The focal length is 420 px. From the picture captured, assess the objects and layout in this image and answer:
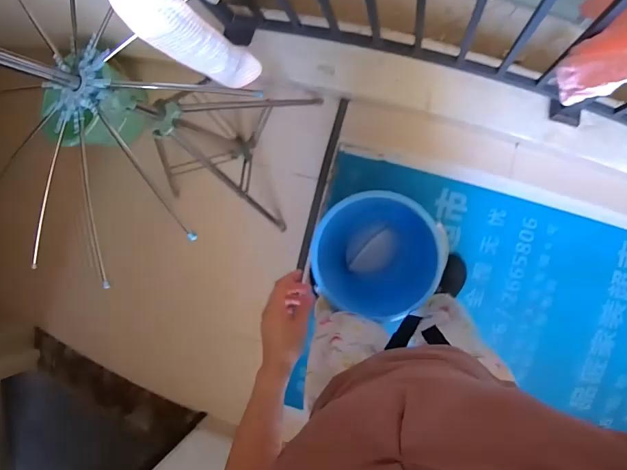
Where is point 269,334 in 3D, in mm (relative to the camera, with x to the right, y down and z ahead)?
(-58, 127, 529)

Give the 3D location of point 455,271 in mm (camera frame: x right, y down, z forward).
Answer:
(444, 120, 1276)

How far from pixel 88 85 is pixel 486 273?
1197mm

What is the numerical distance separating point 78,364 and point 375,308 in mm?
1295

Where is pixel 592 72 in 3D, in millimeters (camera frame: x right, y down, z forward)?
(509, -299, 609)

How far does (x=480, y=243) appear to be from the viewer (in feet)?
4.113

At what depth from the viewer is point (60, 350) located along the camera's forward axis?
1.544 metres

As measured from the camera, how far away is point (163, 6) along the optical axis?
0.545 meters

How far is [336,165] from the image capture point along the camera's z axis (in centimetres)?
133.3

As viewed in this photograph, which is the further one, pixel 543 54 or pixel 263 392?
pixel 543 54

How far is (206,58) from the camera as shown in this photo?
0.729 metres

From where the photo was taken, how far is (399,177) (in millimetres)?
1303

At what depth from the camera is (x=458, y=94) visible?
1.111m

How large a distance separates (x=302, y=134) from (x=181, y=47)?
0.717 m

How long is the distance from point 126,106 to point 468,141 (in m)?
0.960

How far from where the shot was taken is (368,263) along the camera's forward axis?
48.96 inches

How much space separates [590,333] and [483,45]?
104.7cm

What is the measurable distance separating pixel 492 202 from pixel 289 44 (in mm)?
819

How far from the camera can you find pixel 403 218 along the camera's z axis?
4.186 ft
